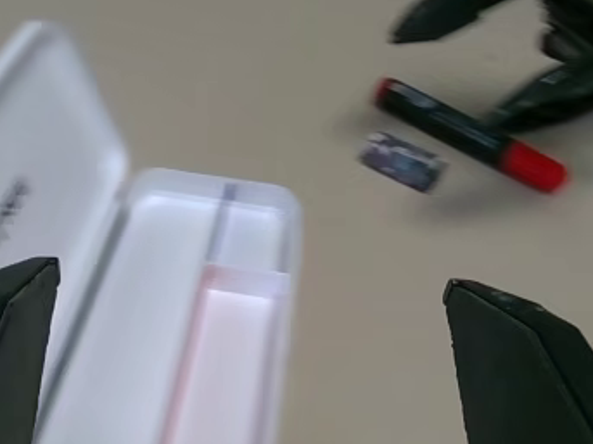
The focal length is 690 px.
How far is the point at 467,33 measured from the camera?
527mm

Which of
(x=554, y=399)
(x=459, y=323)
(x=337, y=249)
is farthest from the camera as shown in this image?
(x=337, y=249)

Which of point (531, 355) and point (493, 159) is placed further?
point (493, 159)

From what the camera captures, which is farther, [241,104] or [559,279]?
[241,104]

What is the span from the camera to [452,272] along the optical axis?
0.34 meters

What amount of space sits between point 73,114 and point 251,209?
0.324 ft

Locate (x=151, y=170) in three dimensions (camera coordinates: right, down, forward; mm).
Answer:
(-78, -28, 364)

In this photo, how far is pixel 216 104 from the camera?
422 mm

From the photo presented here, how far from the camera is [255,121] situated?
41.2cm

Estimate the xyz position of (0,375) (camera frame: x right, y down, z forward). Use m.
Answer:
(-0.039, 0.020, 0.085)

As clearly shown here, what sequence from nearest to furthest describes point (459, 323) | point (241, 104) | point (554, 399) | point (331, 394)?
point (554, 399) → point (459, 323) → point (331, 394) → point (241, 104)

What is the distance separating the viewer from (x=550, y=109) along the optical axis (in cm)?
32.2

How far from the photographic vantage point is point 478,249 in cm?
35.0

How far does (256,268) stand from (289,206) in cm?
4.7

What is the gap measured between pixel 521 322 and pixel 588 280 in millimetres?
261

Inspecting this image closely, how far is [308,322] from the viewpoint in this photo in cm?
29.9

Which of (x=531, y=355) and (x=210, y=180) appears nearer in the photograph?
(x=531, y=355)

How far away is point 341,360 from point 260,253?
2.68 inches

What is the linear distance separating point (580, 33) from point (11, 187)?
0.864 ft

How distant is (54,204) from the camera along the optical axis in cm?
28.5

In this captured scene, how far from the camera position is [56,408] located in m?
0.25

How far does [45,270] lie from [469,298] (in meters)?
0.07

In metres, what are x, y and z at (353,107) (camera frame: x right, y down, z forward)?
(0.034, -0.070, 0.436)
